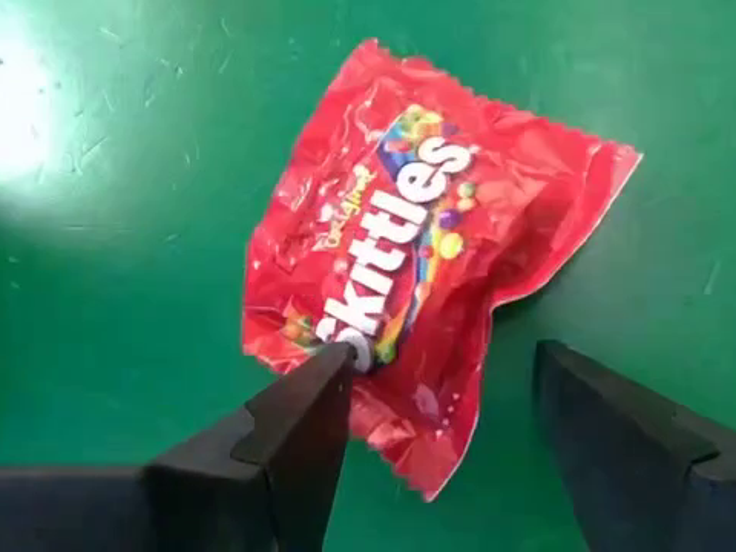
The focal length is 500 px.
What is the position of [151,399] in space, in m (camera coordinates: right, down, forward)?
(-0.056, 0.032, 0.133)

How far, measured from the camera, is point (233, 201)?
0.446 ft

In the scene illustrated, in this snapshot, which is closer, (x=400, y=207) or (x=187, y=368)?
(x=400, y=207)

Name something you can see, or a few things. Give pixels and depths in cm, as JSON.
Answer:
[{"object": "red packet", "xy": [410, 244], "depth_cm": 10.1}]

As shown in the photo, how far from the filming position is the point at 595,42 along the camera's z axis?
11.5cm

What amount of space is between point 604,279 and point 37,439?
0.153 metres

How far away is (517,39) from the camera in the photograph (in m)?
0.121

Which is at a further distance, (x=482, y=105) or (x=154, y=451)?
(x=154, y=451)

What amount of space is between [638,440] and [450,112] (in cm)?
7.4

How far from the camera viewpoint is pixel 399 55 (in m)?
0.128

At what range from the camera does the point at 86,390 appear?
0.139 m

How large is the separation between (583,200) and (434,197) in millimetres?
30

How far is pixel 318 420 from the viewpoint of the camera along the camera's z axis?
3.05 inches

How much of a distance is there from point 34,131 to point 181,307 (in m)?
0.078

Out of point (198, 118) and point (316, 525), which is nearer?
point (316, 525)

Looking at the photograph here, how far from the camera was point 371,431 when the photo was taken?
0.336 feet

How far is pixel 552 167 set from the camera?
9.8 cm

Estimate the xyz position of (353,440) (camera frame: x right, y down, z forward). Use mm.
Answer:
(-3, 39, 117)
